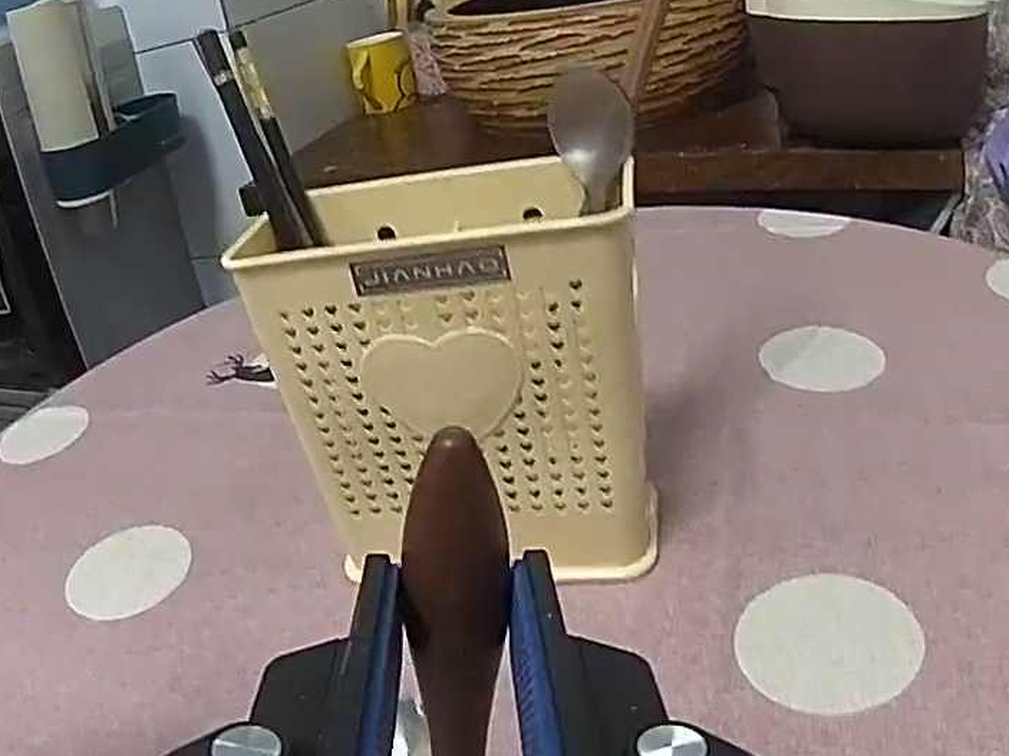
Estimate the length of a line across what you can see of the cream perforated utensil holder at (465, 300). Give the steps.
Real size ≈ 13.2 cm
Opposite edges: (278, 388), (641, 364)
Size in the image = sqrt((641 - 278)^2 + (388 - 364)^2) = 364 px
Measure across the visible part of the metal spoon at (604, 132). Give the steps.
Real size ≈ 3.1 cm
Opposite edges: (557, 153), (636, 119)
Size in the image = sqrt((636 - 557)^2 + (153 - 119)^2) = 86 px
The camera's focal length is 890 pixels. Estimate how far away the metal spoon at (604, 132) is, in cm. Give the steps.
Depth = focal length * real size / size in the image = 890 * 3.1 / 86 = 32.1 cm
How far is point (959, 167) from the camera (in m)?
0.70
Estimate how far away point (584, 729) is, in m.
0.08
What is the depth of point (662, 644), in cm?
30.8
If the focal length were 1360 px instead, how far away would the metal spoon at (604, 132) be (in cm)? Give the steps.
Depth = focal length * real size / size in the image = 1360 * 3.1 / 86 = 49.0 cm
